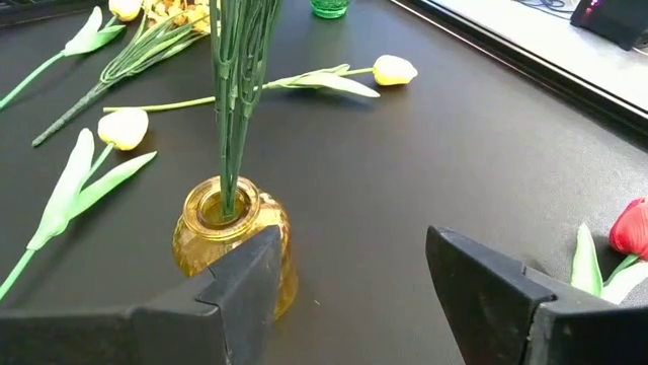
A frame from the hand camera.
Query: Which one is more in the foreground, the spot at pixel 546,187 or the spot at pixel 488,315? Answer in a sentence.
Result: The spot at pixel 546,187 and the spot at pixel 488,315 differ in depth, and the closer of them is the spot at pixel 488,315.
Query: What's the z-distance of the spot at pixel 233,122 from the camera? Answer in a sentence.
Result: The estimated depth of the spot at pixel 233,122 from the camera is 14.1 centimetres.
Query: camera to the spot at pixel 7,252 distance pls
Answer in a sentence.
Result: The spot at pixel 7,252 sits 24.2 centimetres from the camera.
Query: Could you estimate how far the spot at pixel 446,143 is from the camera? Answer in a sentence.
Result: The range from the camera to the spot at pixel 446,143 is 33.4 centimetres.
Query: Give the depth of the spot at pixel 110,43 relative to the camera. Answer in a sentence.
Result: From where the picture was taken, the spot at pixel 110,43 is about 43.6 centimetres away.
